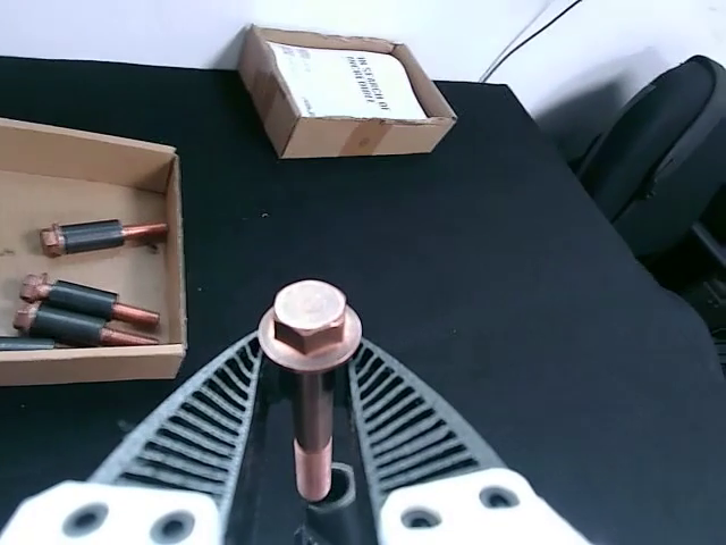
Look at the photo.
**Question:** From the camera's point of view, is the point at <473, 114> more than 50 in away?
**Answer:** no

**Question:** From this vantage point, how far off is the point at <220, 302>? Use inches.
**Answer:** Roughly 14.2 in from the viewpoint.

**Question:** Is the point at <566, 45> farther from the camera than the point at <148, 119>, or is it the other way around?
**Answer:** The point at <566, 45>, by depth.

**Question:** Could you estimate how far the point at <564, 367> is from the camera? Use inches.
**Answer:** Somewhere near 19.6 in.

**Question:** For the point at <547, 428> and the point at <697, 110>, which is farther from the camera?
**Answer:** The point at <697, 110> is deeper.

